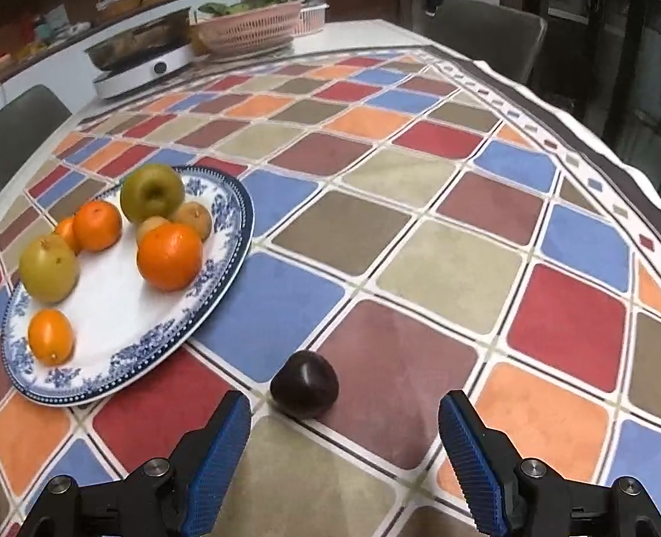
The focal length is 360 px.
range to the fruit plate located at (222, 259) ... 200 mm
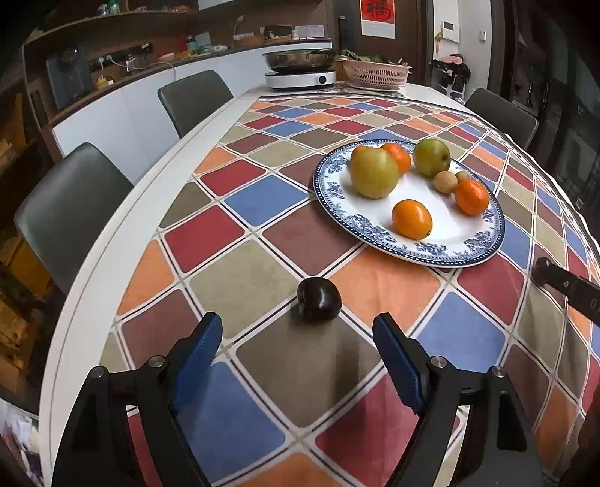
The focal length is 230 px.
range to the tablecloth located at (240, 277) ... 175 mm
